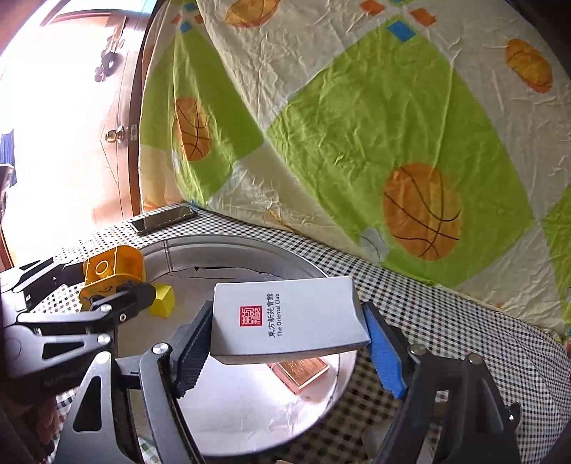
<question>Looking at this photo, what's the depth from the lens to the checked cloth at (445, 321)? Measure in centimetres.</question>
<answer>Approximately 27.3 centimetres.</answer>
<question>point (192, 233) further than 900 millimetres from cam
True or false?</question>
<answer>false</answer>
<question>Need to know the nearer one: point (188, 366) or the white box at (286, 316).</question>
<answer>Point (188, 366), it seems.</answer>
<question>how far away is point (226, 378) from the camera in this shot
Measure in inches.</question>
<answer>Looks like 6.9 inches.</answer>
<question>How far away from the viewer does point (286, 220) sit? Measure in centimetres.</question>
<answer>About 45.3 centimetres from the camera.</answer>
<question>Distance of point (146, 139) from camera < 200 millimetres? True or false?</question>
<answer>false</answer>
